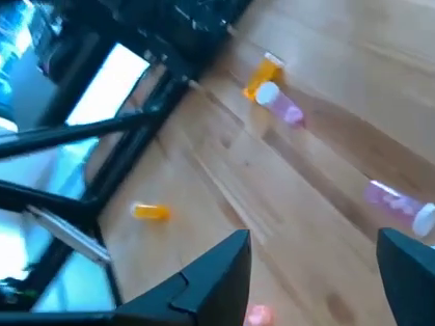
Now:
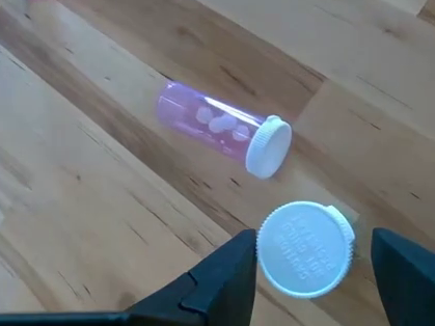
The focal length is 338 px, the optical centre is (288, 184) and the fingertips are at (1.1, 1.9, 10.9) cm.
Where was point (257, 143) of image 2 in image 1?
[420, 217]
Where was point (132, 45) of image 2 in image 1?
[348, 156]
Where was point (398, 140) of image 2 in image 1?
out of view
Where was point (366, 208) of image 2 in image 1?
out of view
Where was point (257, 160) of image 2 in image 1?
[418, 226]
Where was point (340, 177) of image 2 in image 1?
out of view
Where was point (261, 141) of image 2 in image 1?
[422, 216]
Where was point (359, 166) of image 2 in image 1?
out of view
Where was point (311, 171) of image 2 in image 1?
out of view
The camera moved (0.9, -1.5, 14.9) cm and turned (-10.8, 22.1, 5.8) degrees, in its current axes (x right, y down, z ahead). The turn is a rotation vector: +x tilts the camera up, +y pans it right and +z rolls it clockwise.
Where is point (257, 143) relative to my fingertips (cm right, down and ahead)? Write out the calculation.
Same point in image 1: (420, 217)
Lens distortion: small
Corrected for the turn = (420, 217) rotated by (10.8, -22.1, -5.8) degrees = (283, 146)
Shift in x = 283 − 257 = 26 px
Pixels from centre = 283 − 288 = -5 px
Depth = (focal length × move right − pixels from centre × move ahead) ÷ shift = (338 × 0.9 − (-5) × 14.9) ÷ 26 = (304.2 − (-74.5)) ÷ 26 = 378.7 ÷ 26 = 14.6 cm
Right of the camera = (x − centre x) × depth ÷ focal length = (257 − 288) × 14.6 ÷ 338 = -1.3 cm
Down from the camera = (y − centre y) × depth ÷ focal length = (143 − 184) × 14.6 ÷ 338 = -1.8 cm
From the fingertips = (right, down, depth) − fingertips = (-1.3, -1.8, 14.6) − (1.1, 1.9, 10.9) = (-2.4, -3.7, 3.7) cm
Between the fingers? no
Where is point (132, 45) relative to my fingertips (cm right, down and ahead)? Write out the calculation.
Same point in image 1: (348, 156)
Lens distortion: small
Corrected for the turn = (348, 156) rotated by (10.8, -22.1, -5.8) degrees = (209, 89)
Shift in x = 209 − 132 = 77 px
Pixels from centre = 209 − 288 = -79 px
Depth = (focal length × move right − pixels from centre × move ahead) ÷ shift = (338 × 0.9 − (-79) × 14.9) ÷ 77 = (304.2 − (-1177.1)) ÷ 77 = 1481.3 ÷ 77 = 19.2 cm
Right of the camera ≈ -9.0 cm
Down from the camera ≈ -8.0 cm
From the fingertips = (right, down, depth) − fingertips = (-9.0, -8.0, 19.2) − (1.1, 1.9, 10.9) = (-10.1, -9.9, 8.3) cm
Between the fingers? no
